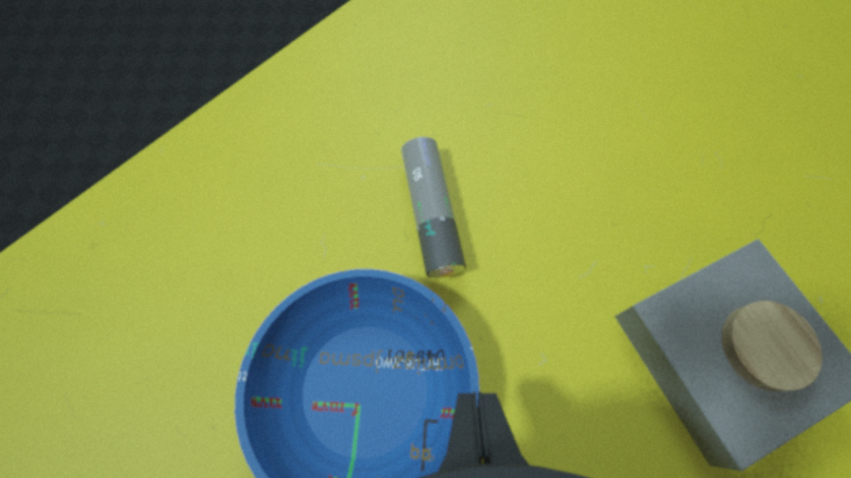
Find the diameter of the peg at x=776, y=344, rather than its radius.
33 mm.
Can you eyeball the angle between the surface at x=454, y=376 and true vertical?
38 deg.
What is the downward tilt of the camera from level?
70 deg.
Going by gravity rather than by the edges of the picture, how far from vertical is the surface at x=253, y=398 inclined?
26 deg.
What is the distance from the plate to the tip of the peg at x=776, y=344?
7 mm.
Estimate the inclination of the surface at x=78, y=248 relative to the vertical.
90 deg.
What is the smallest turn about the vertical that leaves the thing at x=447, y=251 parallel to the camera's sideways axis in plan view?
79 deg.
